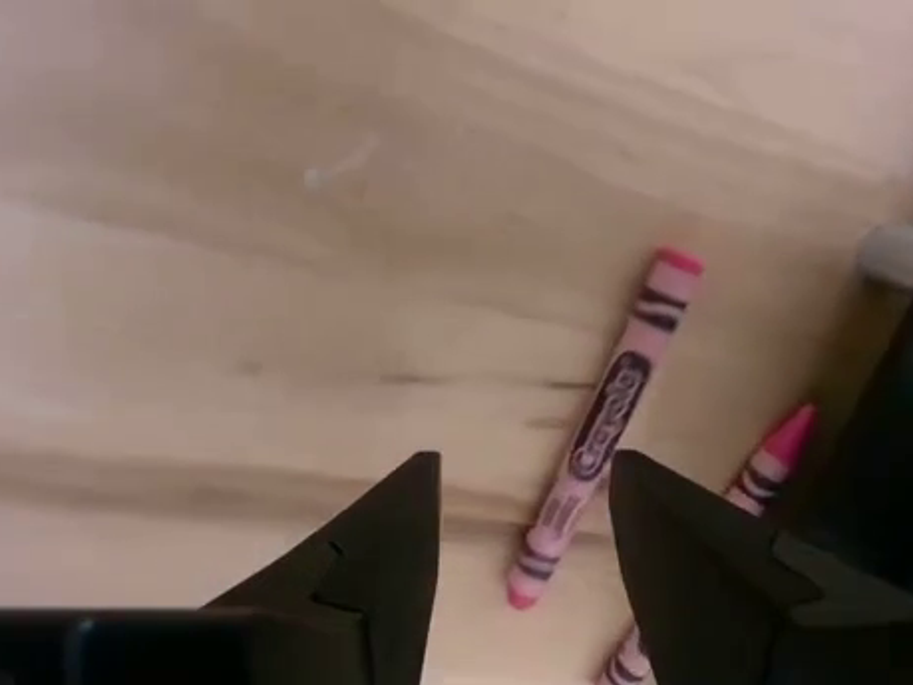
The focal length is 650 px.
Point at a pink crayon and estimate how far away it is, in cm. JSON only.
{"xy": [605, 423], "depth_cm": 13.0}
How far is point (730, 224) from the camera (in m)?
0.121
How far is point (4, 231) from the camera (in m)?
0.098
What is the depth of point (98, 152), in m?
0.096
